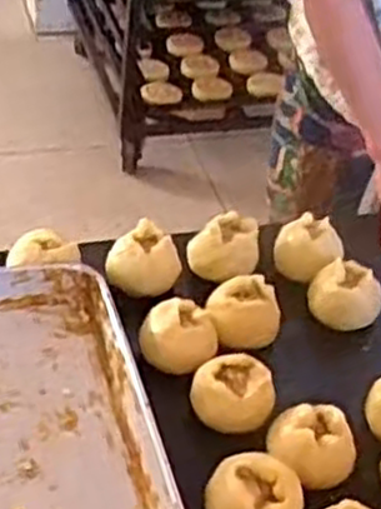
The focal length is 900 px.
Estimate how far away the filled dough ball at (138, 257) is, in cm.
96.5
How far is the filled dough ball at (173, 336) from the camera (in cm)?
89.3
